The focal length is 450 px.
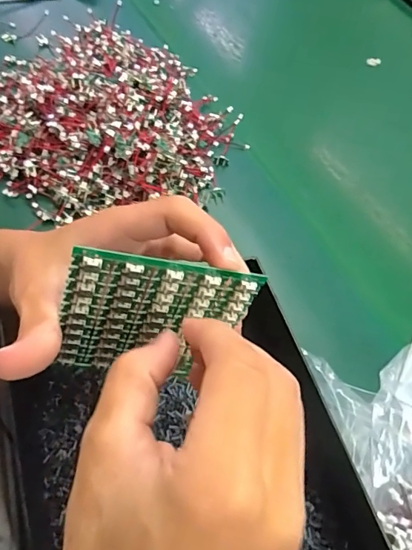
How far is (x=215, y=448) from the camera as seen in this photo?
0.430 feet

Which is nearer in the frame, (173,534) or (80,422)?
(173,534)

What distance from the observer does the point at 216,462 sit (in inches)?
5.05

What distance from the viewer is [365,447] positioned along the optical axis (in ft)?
0.994

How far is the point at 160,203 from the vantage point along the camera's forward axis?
0.709 ft

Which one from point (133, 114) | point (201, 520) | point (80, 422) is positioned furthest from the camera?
point (133, 114)

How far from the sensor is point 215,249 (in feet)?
0.666

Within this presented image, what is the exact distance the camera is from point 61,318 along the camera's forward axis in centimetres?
20.7

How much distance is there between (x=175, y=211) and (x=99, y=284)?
49mm

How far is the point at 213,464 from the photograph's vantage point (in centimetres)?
12.8

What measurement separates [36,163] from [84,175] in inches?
2.19

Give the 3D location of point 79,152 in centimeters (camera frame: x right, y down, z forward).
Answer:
(-12.3, -11.7, 42.5)

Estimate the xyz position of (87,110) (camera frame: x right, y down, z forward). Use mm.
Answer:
(-119, -160, 437)

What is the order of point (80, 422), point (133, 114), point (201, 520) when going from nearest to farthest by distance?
point (201, 520)
point (80, 422)
point (133, 114)

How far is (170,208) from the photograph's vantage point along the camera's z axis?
8.34 inches

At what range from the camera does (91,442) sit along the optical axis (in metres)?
0.155

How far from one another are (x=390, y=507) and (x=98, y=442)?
0.211m

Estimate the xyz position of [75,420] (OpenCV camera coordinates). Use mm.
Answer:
(-91, 100, 302)

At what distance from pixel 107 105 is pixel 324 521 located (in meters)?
0.383

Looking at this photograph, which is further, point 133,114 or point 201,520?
point 133,114

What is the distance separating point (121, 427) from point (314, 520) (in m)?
0.194

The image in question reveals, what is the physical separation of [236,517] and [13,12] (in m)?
0.653
